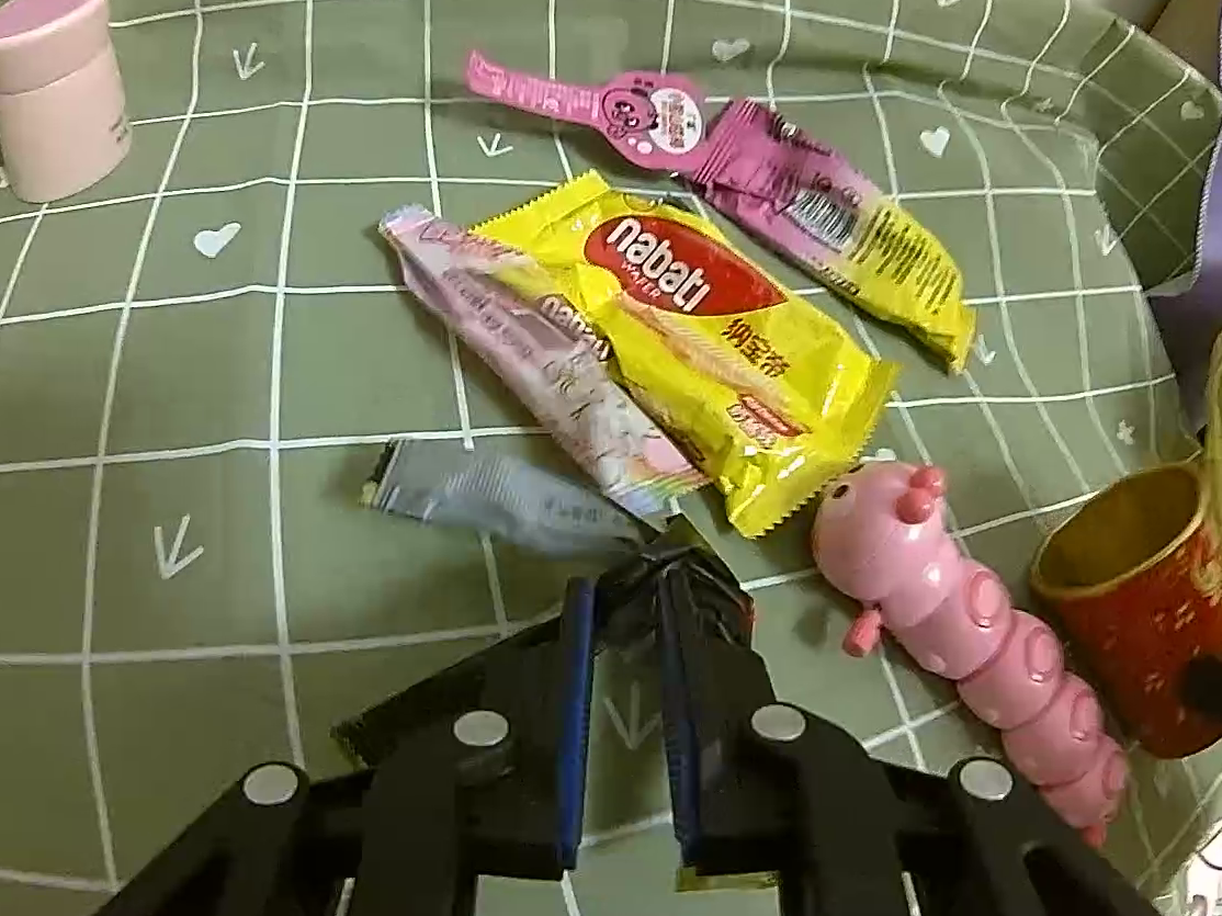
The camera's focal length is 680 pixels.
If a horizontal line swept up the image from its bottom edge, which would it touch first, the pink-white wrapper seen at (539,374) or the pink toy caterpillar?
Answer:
the pink toy caterpillar
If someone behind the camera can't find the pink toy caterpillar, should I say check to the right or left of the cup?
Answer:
left
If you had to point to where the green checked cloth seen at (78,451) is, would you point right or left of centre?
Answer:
left
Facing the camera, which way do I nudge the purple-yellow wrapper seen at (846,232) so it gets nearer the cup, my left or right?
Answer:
left
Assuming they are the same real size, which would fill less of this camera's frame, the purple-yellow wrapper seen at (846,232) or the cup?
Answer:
the purple-yellow wrapper
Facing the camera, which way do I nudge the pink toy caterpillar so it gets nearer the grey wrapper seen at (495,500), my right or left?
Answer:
right
